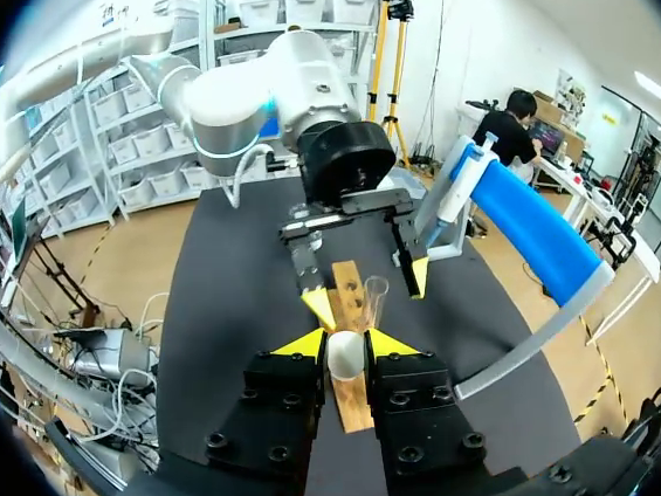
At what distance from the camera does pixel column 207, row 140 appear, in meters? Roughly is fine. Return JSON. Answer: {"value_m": 0.27}
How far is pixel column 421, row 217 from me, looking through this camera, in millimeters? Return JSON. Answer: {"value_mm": 416}
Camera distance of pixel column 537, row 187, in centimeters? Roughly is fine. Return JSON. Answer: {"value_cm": 236}
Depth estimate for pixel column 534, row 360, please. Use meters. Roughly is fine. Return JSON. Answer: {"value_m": 0.31}
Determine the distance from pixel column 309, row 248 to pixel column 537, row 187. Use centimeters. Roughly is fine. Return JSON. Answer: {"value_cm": 358}
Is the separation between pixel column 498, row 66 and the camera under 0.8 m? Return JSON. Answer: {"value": false}
